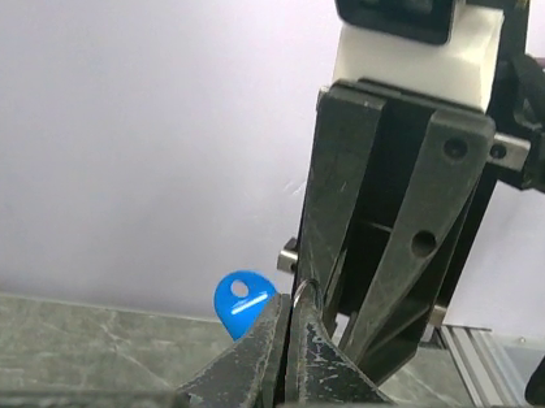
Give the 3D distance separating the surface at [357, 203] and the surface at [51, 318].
61.7 centimeters
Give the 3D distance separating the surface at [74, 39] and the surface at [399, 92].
58.5 centimeters
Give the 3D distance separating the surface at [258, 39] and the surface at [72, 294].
46.3 centimeters
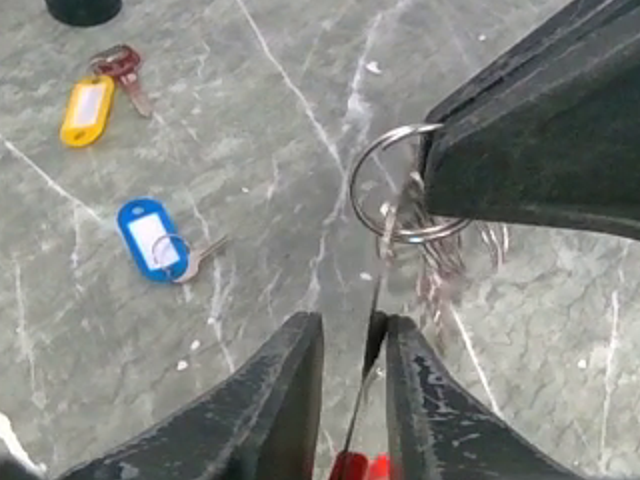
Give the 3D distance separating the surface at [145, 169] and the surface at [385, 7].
18.7 centimeters
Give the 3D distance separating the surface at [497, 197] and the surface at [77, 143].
32.0 centimeters
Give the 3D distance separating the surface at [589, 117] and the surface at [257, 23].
38.2 centimeters
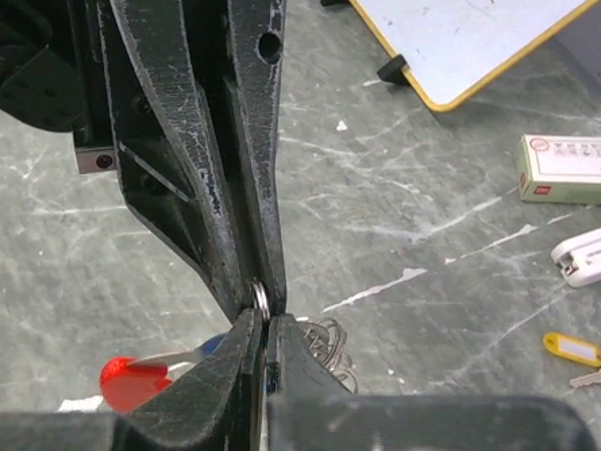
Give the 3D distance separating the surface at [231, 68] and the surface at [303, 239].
33.3 centimeters
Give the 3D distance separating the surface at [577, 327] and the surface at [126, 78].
41.7 centimeters
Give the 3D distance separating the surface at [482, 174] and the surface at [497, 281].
11.6 centimeters
